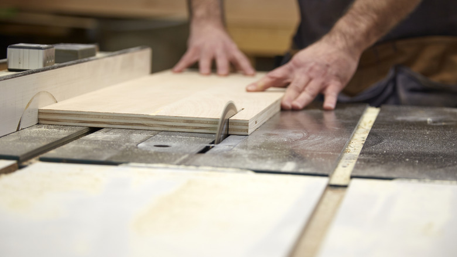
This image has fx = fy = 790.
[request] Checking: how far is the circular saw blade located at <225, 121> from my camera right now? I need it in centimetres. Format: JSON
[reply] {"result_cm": 96.8}
